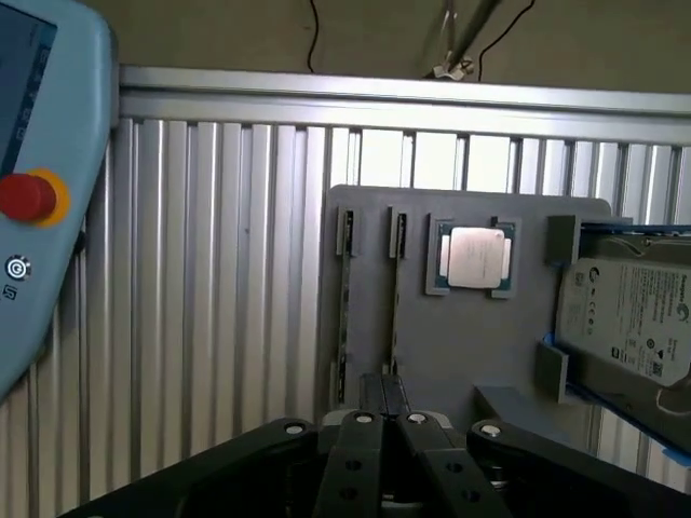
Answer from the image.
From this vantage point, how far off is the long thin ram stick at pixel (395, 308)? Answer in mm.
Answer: 306 millimetres.
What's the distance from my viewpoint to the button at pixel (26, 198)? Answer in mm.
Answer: 254 millimetres.
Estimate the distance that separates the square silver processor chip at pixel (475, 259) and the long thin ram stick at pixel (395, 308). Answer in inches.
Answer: 2.6 inches.
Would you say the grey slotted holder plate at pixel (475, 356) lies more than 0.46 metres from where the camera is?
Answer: No.
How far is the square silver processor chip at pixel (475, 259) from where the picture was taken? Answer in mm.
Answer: 297 millimetres.
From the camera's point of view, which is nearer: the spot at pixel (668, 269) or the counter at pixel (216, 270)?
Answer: The spot at pixel (668, 269).
